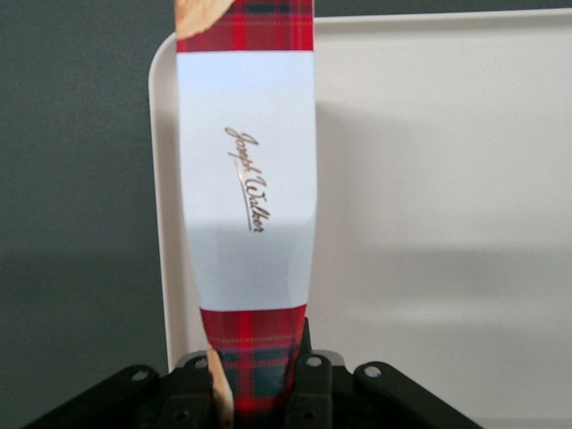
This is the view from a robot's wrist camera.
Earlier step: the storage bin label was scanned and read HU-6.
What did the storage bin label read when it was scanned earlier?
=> It read HU-6.
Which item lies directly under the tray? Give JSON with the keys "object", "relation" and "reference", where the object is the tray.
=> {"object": "tray", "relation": "on", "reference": "dark grey surface"}
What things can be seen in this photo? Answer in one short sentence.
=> A tartan-patterned package, a pale tray, a dark grey surface and black gripper fingers are in view.
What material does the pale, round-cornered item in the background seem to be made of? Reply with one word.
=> Plastic
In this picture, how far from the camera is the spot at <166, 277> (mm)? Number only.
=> 223
